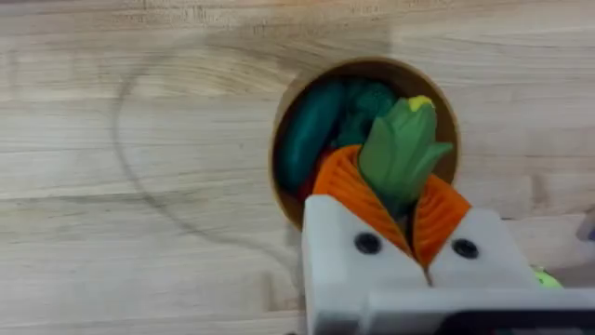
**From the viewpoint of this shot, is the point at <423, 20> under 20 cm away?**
No.

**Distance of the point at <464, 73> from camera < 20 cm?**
No.

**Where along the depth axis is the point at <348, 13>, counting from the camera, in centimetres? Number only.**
33.5

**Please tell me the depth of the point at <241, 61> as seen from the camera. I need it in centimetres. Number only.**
33.5

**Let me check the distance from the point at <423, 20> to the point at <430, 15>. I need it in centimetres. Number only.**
0.9

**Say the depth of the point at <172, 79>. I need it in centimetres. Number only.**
33.4

